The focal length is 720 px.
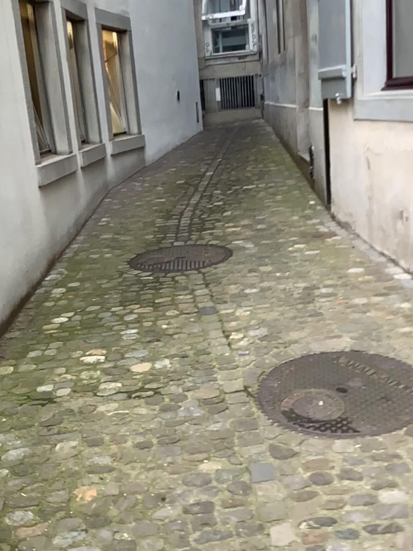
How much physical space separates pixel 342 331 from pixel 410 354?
420 millimetres

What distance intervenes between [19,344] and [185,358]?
38.8 inches

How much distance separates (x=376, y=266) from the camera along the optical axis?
14.8ft

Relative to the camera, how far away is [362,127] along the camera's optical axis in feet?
15.8

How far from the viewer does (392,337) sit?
3497 mm

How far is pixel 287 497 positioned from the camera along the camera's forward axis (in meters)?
2.40

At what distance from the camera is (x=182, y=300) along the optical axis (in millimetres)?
4229

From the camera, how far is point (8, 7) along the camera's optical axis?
490 cm

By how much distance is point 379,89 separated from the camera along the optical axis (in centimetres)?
462

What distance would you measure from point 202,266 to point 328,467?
2406mm

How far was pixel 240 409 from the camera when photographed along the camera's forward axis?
299 centimetres

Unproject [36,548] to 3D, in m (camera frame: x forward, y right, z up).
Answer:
(2.27, -0.55, -0.87)

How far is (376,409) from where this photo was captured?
2.89 metres

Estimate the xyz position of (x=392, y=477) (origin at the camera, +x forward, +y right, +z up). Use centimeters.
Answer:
(245, 64, -69)

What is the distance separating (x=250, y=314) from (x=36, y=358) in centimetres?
116

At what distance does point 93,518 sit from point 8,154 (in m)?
2.70

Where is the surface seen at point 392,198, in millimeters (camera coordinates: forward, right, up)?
(4375, 1117, 459)
